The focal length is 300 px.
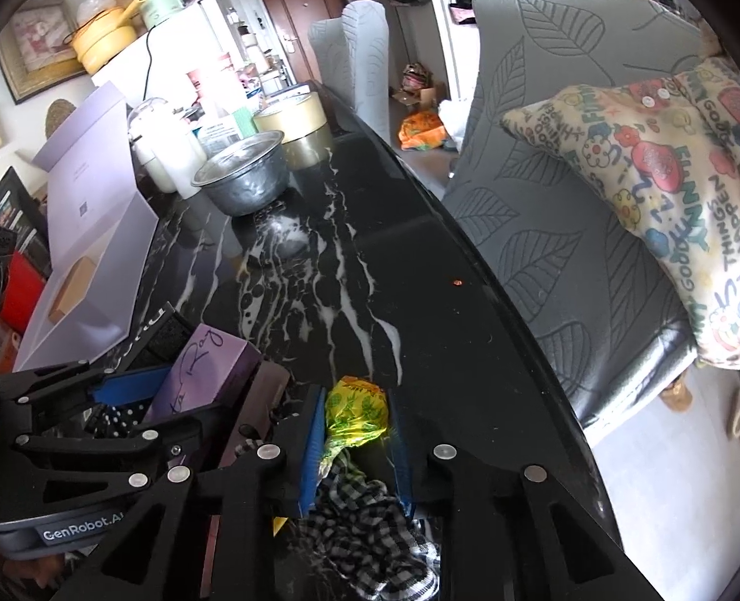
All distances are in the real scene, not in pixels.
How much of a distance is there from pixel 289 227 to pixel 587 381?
0.982 feet

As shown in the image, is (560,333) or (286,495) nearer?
(286,495)

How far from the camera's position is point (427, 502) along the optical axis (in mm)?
61

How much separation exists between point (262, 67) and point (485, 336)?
182.7 cm

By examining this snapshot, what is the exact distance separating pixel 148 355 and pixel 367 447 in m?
0.153

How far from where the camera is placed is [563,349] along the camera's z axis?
25.1 cm

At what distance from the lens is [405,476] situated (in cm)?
7.3

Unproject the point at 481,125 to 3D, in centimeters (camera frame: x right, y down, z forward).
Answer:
(15.2, -23.8, 34.0)

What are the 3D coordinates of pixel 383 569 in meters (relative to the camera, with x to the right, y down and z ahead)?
(0.006, 0.084, 0.067)

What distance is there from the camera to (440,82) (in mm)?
1663

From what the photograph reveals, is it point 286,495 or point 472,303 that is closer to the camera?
point 286,495

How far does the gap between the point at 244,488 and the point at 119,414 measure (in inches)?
5.57

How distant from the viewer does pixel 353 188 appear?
248 millimetres

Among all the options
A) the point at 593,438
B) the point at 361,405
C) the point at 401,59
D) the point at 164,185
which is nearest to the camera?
the point at 361,405

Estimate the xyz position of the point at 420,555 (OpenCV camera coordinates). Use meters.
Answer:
(0.017, 0.079, 0.068)

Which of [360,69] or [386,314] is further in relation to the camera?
[360,69]

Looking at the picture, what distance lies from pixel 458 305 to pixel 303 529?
13.2 centimetres

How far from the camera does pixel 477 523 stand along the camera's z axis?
0.049 metres

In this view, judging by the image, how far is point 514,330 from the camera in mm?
138

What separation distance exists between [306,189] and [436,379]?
214 millimetres

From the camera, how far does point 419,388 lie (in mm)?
131

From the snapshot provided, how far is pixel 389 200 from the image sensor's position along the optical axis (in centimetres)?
22.5

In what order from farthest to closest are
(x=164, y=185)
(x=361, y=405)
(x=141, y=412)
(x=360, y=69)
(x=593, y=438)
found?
(x=360, y=69), (x=164, y=185), (x=593, y=438), (x=141, y=412), (x=361, y=405)
